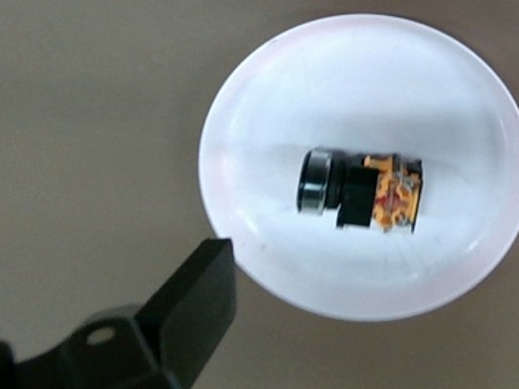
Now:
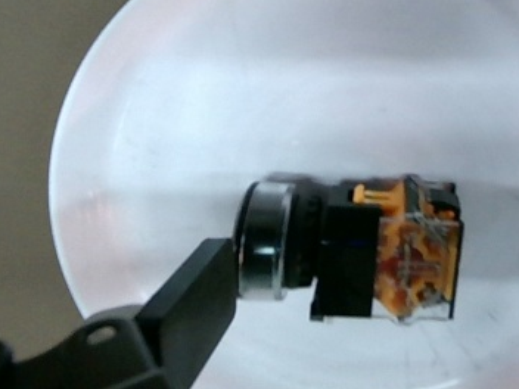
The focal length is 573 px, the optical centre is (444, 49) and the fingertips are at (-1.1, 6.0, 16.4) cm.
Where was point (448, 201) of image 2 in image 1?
[416, 169]
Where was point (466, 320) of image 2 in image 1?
[422, 239]
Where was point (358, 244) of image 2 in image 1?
[365, 187]
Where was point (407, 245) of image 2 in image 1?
[392, 190]
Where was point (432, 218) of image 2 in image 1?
[406, 177]
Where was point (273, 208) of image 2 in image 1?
[321, 166]
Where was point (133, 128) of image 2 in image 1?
[242, 115]
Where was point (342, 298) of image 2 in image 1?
[354, 215]
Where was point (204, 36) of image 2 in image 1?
[287, 67]
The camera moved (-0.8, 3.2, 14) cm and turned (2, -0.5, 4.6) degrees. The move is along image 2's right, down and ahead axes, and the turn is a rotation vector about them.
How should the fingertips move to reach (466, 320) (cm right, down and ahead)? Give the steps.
In image 1: (422, 239)
Lens distortion: small
Without the rotation = (422, 239) rotated by (-2, 0.5, -4.6) degrees = (443, 262)
Parallax in y = 262 - 320 = -58 px
Pixels from centre = 262 - 49 = 213 px
Depth = (focal length * move down - pixels from centre * move ahead) / parallax = (573 * 3.2 - 213 * 14) / (-58) = (1833.6 - 2982) / (-58) = -1148.4 / (-58) = 19.8 cm
Right of the camera = (x - centre x) * depth / focal length = (466 - 444) * 19.8 / 573 = 0.8 cm
Down from the camera = (y - centre y) * depth / focal length = (320 - 49) * 19.8 / 573 = 9.4 cm
Offset = (right, down, depth) - fingertips = (0.8, 9.4, 19.8) - (-1.1, 6.0, 16.4) = (1.9, 3.4, 3.4) cm
Would closing now pinch that exact spot? no
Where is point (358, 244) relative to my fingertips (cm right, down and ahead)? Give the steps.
In image 1: (365, 187)
Lens distortion: small
Without the rotation = (365, 187) rotated by (-2, 0.5, -4.6) degrees = (382, 214)
Parallax in y = 214 - 244 = -30 px
Pixels from centre = 214 - 49 = 165 px
Depth = (focal length * move down - pixels from centre * move ahead) / parallax = (573 * 3.2 - 165 * 14) / (-30) = (1833.6 - 2310) / (-30) = -476.4 / (-30) = 15.9 cm
Right of the camera = (x - centre x) * depth / focal length = (358 - 444) * 15.9 / 573 = -2.4 cm
Down from the camera = (y - centre y) * depth / focal length = (244 - 49) * 15.9 / 573 = 5.4 cm
Offset = (right, down, depth) - fingertips = (-2.4, 5.4, 15.9) - (-1.1, 6.0, 16.4) = (-1.3, -0.6, -0.5) cm
Would closing now pinch that exact spot? yes
